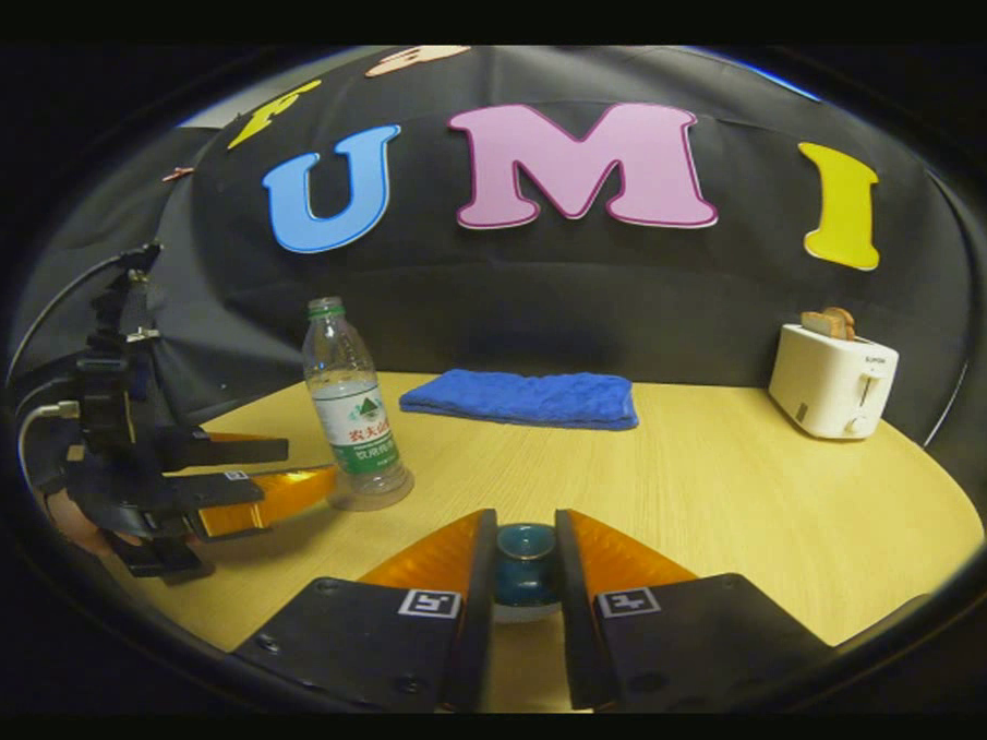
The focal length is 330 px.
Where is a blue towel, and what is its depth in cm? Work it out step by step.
Pixel: (562, 400)
Edges: (407, 392), (632, 403)
Size in pixels = sqrt((632 - 407)^2 + (403 - 392)^2) = 225 px
True size: about 32.1 cm
Distance = focal length * true size / size in pixels = 330 * 32.1 / 225 = 47.1 cm
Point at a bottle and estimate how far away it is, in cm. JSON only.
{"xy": [339, 370], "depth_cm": 21.1}
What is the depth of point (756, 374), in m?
0.466
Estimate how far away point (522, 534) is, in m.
0.130
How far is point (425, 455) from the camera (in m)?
0.351
